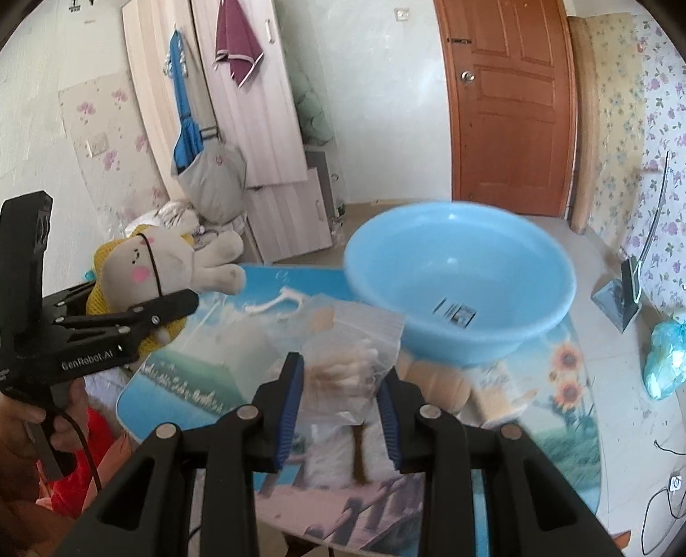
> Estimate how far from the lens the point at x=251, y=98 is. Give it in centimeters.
about 77.1 cm
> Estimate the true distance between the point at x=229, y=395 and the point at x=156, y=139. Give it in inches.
about 47.0 in
